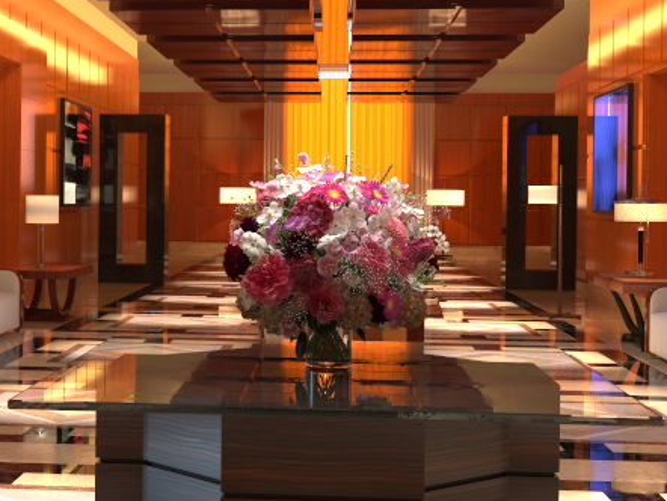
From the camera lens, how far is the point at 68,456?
6.41 meters

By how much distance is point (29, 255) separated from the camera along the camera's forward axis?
1515 centimetres

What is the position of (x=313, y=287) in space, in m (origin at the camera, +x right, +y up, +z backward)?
(-0.06, -0.11, -3.88)

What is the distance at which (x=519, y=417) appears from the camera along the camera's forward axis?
330cm

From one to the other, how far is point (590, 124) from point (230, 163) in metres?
14.6

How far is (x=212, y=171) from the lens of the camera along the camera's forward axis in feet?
102

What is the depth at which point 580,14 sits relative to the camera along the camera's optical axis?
21147 millimetres

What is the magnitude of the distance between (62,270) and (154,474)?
30.7 ft

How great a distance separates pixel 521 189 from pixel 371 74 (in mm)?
3535

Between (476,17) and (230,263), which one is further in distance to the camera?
(476,17)

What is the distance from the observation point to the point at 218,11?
563 inches

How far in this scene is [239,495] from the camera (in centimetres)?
347

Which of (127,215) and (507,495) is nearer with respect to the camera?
(507,495)

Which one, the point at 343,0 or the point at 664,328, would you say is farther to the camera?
the point at 343,0

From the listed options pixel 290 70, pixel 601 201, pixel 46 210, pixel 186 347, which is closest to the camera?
pixel 186 347

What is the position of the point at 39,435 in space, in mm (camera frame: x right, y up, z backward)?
(-1543, -975, -6953)

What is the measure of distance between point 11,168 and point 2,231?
2.35 feet

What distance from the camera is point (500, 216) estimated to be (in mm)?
31060

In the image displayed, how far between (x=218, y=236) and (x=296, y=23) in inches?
634

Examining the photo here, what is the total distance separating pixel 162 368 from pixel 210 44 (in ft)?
45.3

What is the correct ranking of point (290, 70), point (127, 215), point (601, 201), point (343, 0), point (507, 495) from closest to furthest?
point (507, 495), point (601, 201), point (343, 0), point (290, 70), point (127, 215)

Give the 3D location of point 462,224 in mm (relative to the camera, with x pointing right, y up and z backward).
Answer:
(2919, 614, -31076)

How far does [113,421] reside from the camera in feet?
12.6
